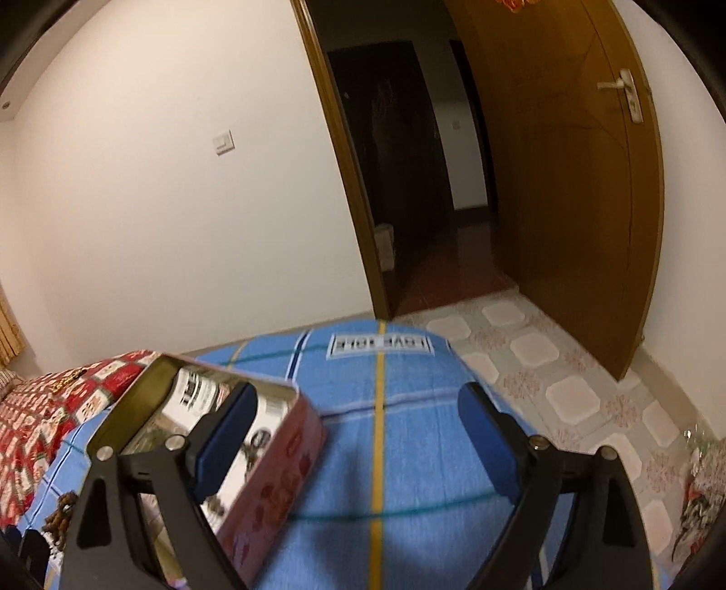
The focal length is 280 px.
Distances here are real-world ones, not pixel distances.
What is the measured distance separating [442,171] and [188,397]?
285.4cm

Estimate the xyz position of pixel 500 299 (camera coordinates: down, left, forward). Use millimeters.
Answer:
(-55, -754, 1294)

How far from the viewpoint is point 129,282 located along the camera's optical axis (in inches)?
45.02

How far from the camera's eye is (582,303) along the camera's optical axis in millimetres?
819

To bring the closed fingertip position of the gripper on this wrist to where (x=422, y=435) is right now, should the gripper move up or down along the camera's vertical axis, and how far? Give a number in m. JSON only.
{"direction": "down", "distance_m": 0.041}

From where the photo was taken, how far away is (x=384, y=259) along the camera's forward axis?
73.36 inches

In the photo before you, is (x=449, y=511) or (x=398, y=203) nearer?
(x=449, y=511)

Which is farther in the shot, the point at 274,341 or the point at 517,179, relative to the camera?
the point at 517,179

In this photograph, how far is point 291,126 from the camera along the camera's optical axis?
914 millimetres

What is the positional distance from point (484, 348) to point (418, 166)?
6.783 ft

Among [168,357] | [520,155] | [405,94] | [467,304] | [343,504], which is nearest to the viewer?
[343,504]

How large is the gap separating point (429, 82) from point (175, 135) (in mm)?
2381

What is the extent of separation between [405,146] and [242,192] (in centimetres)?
192.1

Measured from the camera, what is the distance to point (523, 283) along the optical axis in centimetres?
125.3

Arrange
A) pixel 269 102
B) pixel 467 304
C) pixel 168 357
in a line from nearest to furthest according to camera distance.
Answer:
pixel 168 357 < pixel 269 102 < pixel 467 304

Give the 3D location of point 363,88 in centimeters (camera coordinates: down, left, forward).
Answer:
(-207.6, -8.7, 199.0)

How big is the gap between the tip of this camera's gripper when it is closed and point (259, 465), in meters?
0.067

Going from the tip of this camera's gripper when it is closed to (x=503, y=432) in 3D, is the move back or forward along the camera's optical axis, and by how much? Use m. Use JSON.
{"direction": "back", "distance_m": 0.057}

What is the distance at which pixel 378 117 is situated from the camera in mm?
2143

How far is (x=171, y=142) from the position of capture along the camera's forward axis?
86.2cm

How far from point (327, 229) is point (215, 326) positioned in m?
0.768

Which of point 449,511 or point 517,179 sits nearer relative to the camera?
point 449,511

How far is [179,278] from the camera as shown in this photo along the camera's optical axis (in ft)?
3.855

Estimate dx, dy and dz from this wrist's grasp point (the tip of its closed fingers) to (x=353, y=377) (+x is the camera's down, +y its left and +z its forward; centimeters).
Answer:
(1.7, 0.2, 8.7)

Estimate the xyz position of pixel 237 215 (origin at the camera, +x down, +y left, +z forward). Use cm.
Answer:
(-40.8, 50.4, 107.1)

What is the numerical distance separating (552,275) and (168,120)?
183.5cm

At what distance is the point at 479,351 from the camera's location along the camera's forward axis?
3.397 ft
